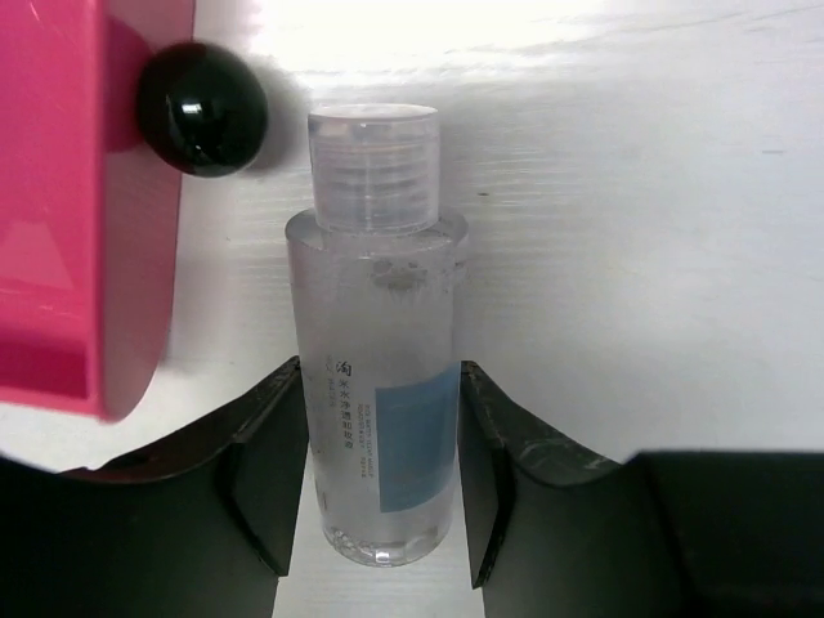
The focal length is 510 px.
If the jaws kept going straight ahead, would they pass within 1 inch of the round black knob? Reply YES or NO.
NO

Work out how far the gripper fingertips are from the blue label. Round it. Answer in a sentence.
The gap from the gripper tips to the blue label is around 1 inch.

